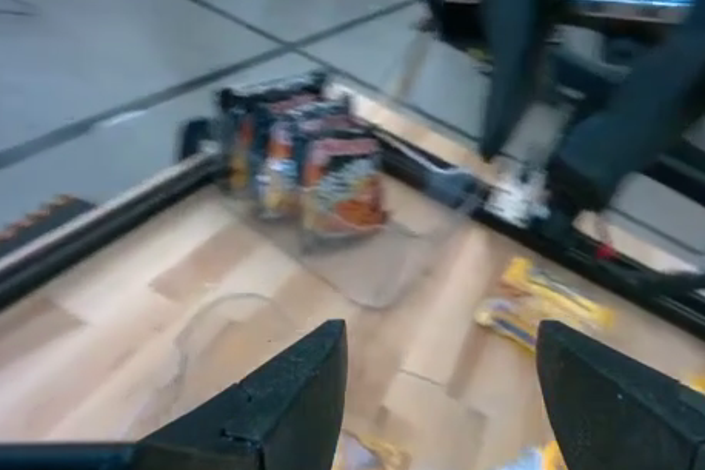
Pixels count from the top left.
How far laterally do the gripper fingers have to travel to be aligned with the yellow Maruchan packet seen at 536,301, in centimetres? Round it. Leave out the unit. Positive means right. +13
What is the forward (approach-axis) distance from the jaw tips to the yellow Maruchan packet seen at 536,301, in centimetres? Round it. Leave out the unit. 37
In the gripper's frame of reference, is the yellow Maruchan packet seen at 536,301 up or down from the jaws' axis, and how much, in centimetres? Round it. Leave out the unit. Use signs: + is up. -17
